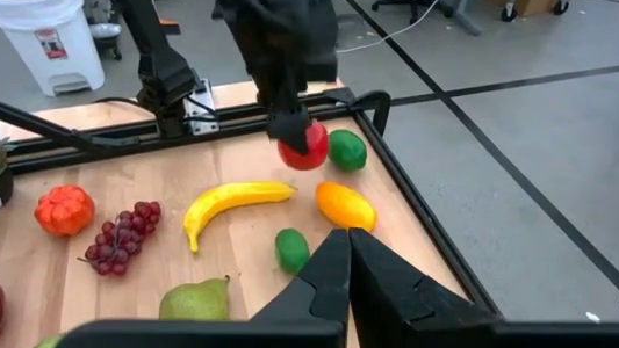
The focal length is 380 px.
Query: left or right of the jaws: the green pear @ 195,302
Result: left
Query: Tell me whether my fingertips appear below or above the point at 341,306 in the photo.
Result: above
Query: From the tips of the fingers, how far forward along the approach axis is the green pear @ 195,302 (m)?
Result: 0.261
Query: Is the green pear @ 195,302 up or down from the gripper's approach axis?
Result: down
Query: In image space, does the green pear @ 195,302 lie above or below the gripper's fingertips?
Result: below
